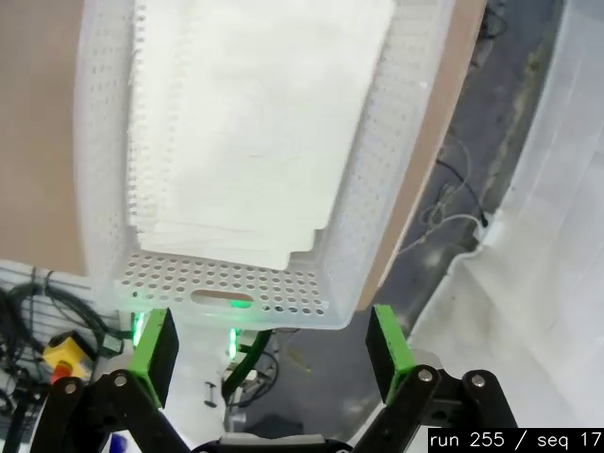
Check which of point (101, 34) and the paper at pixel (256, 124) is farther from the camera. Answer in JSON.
{"result": "paper at pixel (256, 124)"}
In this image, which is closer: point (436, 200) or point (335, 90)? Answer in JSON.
{"result": "point (335, 90)"}
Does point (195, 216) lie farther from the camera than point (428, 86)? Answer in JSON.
{"result": true}
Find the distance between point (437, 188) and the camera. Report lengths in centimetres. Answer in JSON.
{"result_cm": 134.0}
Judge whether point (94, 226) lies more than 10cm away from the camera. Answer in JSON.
{"result": true}
